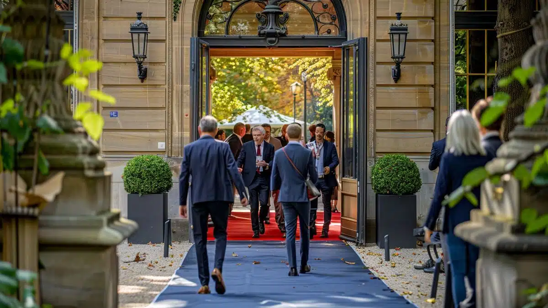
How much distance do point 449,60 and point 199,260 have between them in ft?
23.4

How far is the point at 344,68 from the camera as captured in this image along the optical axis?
44.5 ft

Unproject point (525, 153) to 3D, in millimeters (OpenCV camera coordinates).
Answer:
(1356, -2, 4102)

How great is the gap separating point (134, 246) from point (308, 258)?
10.0ft

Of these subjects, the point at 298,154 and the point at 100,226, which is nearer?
the point at 100,226

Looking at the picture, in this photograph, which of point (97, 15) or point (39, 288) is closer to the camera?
point (39, 288)

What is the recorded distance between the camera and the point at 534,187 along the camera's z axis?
4547 millimetres

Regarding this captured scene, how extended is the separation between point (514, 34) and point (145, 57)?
6148 mm

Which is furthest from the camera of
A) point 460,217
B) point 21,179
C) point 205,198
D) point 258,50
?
point 258,50

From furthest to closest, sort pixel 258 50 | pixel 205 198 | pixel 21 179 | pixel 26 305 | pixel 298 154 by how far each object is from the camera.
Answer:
pixel 258 50
pixel 298 154
pixel 205 198
pixel 21 179
pixel 26 305

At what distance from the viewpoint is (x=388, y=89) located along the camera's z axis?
44.1ft

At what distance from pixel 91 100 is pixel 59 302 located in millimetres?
8880

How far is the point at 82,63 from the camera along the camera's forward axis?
3855 mm

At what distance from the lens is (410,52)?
13.5 meters

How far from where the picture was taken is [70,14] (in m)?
13.8

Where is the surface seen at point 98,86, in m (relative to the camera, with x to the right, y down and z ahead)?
(-3.10, -1.21, 13.50)

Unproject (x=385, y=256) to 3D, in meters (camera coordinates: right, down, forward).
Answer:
(1.63, 1.50, 11.12)

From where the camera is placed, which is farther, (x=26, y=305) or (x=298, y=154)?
(x=298, y=154)

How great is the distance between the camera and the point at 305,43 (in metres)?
13.8

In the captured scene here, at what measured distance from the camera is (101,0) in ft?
44.1

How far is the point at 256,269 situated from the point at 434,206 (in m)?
4.05

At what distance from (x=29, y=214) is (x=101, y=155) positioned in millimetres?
8768

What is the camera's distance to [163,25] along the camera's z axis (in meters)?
13.5
